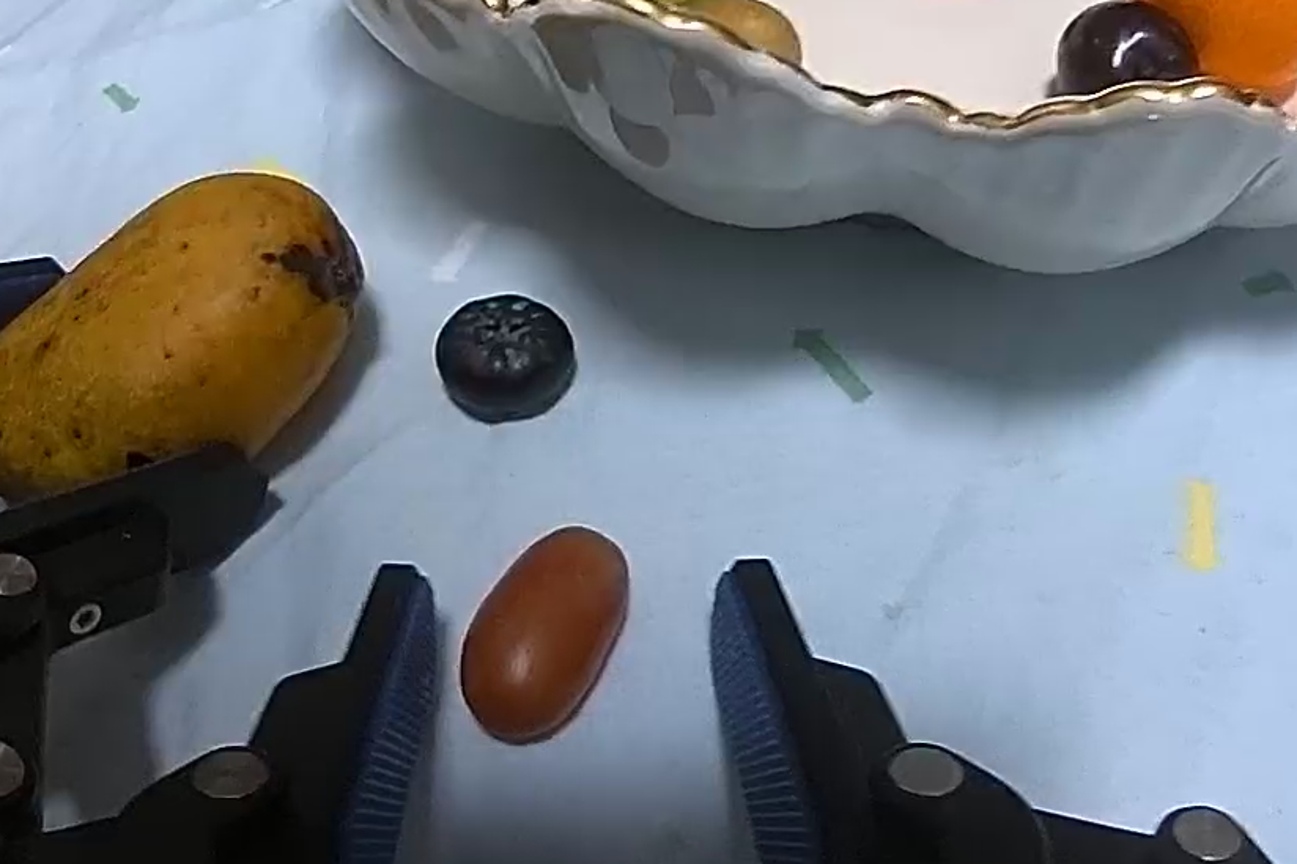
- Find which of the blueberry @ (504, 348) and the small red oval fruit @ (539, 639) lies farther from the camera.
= blueberry
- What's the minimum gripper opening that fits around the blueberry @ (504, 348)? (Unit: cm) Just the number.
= 2.2
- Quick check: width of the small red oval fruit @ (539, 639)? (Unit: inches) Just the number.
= 0.7
